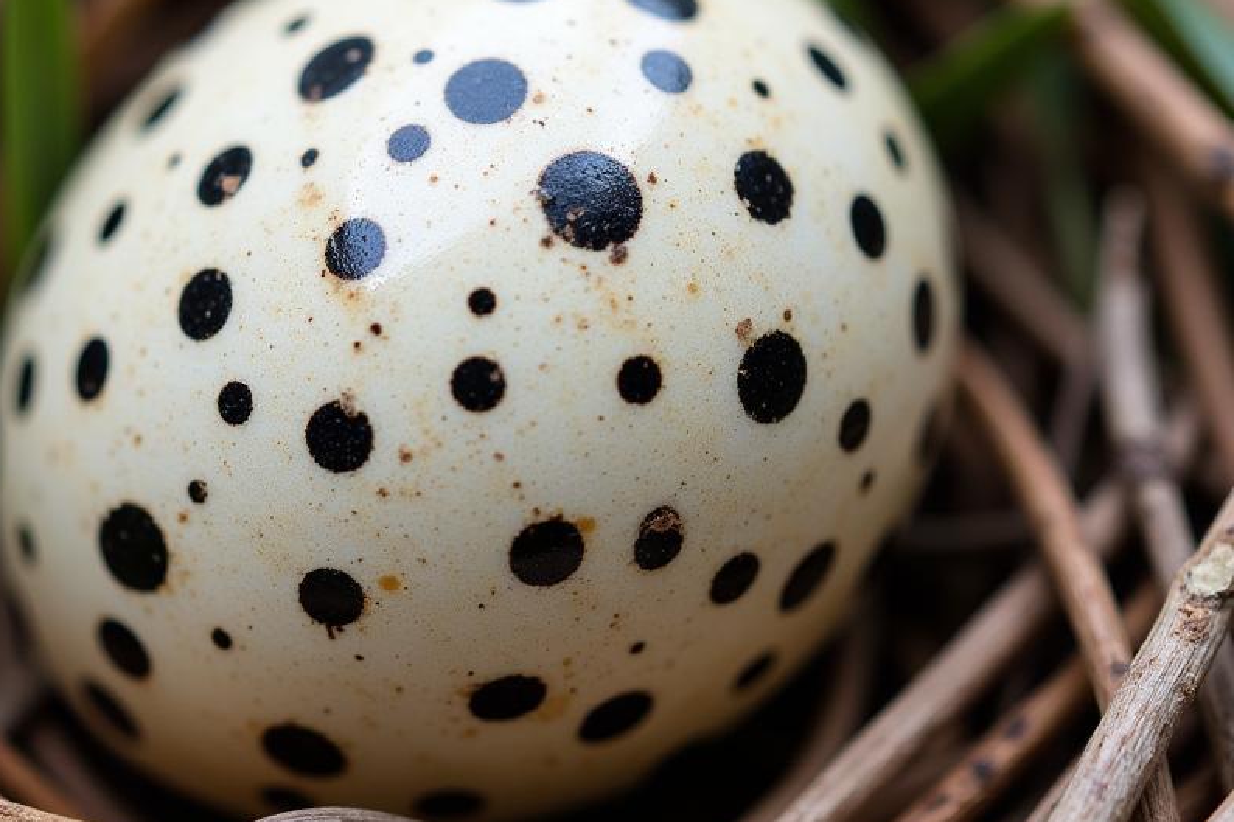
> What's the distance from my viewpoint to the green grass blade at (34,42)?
I'd estimate 3.6 inches.
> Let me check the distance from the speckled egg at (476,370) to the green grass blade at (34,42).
It's about 0.9 inches.
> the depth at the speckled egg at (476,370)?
Estimated at 3.1 inches.
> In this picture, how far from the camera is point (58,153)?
Around 3.7 inches.
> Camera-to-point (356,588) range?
3.1 inches.
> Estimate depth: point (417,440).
Depth: 3.1 inches.
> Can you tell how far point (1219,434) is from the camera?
3.5 inches or so.
